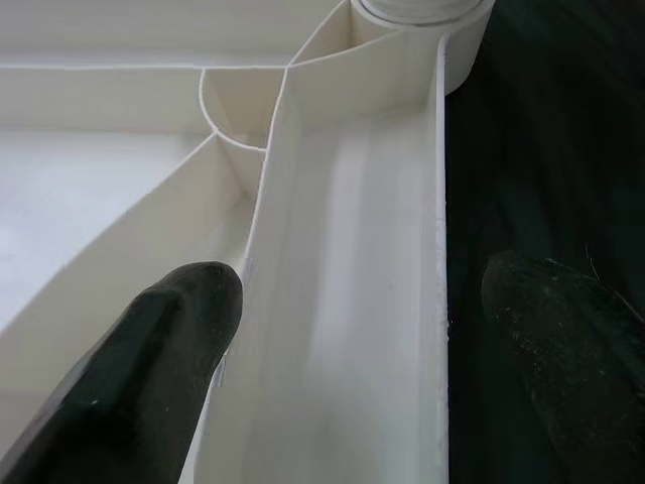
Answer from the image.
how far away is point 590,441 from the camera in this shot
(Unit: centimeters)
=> I'd estimate 6.1 cm.
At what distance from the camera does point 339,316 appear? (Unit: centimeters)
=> About 14.8 cm.
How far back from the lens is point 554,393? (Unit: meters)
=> It's 0.071 m away.
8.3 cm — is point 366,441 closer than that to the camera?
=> no
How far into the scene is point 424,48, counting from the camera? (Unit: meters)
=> About 0.171 m.
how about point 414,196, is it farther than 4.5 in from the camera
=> yes
